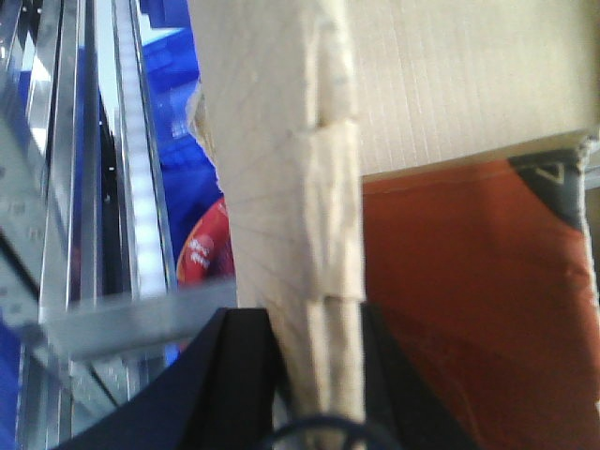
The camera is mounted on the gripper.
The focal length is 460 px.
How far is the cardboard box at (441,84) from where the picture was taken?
296 mm
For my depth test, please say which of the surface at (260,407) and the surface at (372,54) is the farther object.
the surface at (372,54)
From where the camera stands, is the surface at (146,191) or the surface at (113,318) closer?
the surface at (113,318)
